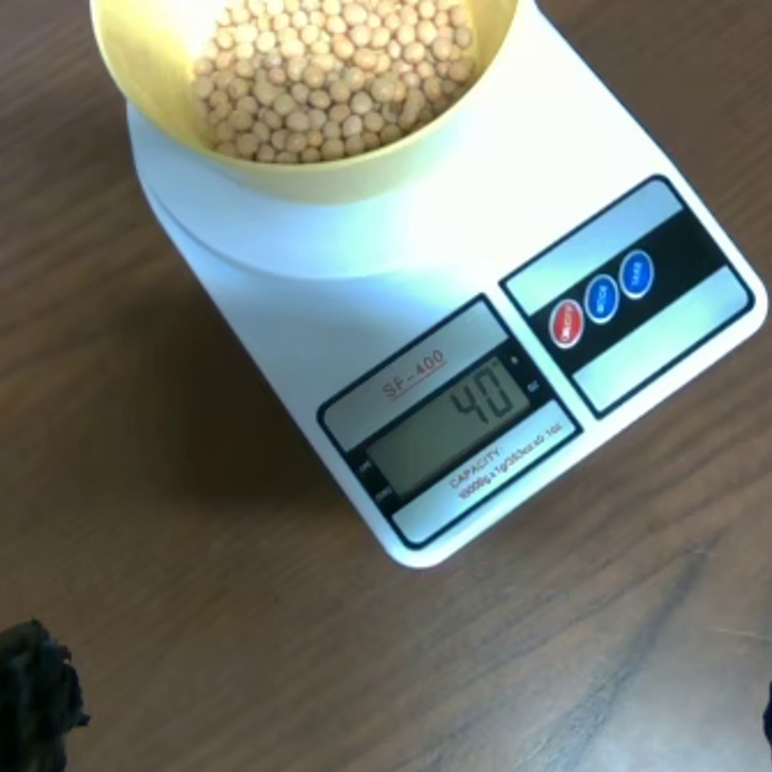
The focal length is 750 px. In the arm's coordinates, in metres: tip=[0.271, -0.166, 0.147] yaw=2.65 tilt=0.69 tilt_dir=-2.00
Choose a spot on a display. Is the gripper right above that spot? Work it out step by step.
Display: at (480, 404)
Where the gripper would land: (447, 628)
Gap right in the image ~ 0.010 m
Gap up in the image ~ 0.070 m
Image right, in the arm's axes = (cos(yaw), sin(yaw)) = (cos(2.65), sin(2.65)) = (-0.882, 0.472)
Image up, in the arm's axes = (-sin(yaw), cos(yaw)) = (-0.472, -0.882)
Move = gap right * image right + gap up * image up = 0.010 * (-0.882, 0.472) + 0.070 * (-0.472, -0.882) = (-0.042, -0.057) m
Goal = tip + move = (0.271, -0.166) + (-0.042, -0.057) = (0.229, -0.223) m
Length of the move = sqrt((-0.042)**2 + (-0.057)**2) = 0.071 m
Lined up (within 0.02 m)? 0.071 >= 0.02, so no
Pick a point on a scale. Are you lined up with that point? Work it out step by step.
Scale: at (471, 314)
Where the gripper would land: (447, 628)
Gap right in the image ~ 0.008 m
Gap up in the image ~ 0.098 m
Image right, in the arm's axes = (cos(yaw), sin(yaw)) = (cos(2.65), sin(2.65)) = (-0.882, 0.472)
Image up, in the arm's axes = (-sin(yaw), cos(yaw)) = (-0.472, -0.882)
Move = gap right * image right + gap up * image up = 0.008 * (-0.882, 0.472) + 0.098 * (-0.472, -0.882) = (-0.053, -0.083) m
Goal = tip + move = (0.271, -0.166) + (-0.053, -0.083) = (0.218, -0.249) m
Length of the move = sqrt((-0.053)**2 + (-0.083)**2) = 0.098 m
Lined up (within 0.02 m)? 0.098 >= 0.02, so no
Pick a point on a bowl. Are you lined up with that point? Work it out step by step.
Bowl: at (153, 33)
Where the gripper would land: (447, 628)
Gap right in the image ~ -0.084 m
Gap up in the image ~ 0.165 m
Image right, in the arm's axes = (cos(yaw), sin(yaw)) = (cos(2.65), sin(2.65)) = (-0.882, 0.472)
Image up, in the arm's axes = (-sin(yaw), cos(yaw)) = (-0.472, -0.882)
Move = gap right * image right + gap up * image up = -0.084 * (-0.882, 0.472) + 0.165 * (-0.472, -0.882) = (-0.004, -0.185) m
Goal = tip + move = (0.271, -0.166) + (-0.004, -0.185) = (0.267, -0.351) m
Length of the move = sqrt((-0.004)**2 + (-0.185)**2) = 0.185 m
Lined up (within 0.02 m)? 0.185 >= 0.02, so no
